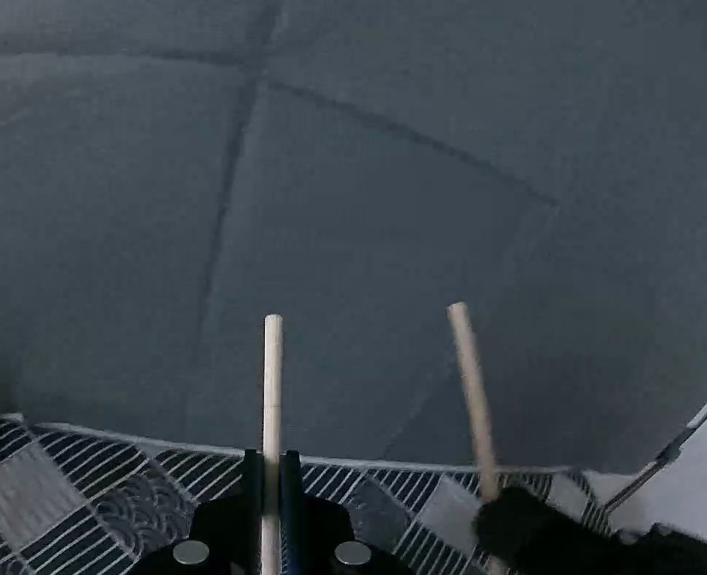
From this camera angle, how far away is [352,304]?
30.6 cm

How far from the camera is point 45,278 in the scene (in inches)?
9.42

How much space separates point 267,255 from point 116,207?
0.094 meters

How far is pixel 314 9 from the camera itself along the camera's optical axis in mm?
192

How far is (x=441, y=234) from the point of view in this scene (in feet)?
0.940

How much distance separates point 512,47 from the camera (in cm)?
22.1

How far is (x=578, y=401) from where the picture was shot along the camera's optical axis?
0.456 m

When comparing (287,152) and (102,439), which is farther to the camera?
(102,439)

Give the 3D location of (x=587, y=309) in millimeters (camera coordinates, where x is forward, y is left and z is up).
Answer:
(361, -208, -12)

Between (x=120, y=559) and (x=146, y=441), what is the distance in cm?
11.6

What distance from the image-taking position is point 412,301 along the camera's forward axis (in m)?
0.315

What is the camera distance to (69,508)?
27.1 cm

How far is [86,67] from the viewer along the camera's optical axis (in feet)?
0.583

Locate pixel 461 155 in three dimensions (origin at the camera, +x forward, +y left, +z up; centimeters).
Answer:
(25.6, -6.6, 7.8)

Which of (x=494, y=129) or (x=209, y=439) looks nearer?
(x=494, y=129)

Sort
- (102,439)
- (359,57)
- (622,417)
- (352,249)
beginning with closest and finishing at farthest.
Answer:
(359,57), (352,249), (102,439), (622,417)

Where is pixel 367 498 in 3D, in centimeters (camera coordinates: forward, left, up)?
(41.2, -2.0, -20.5)

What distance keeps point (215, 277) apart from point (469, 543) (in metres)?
0.380

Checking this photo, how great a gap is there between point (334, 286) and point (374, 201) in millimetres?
64

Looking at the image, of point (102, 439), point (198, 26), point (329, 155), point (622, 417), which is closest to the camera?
point (198, 26)

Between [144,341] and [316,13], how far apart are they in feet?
0.776

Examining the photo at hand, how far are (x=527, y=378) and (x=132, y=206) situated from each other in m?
0.362

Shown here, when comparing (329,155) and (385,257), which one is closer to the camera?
(329,155)
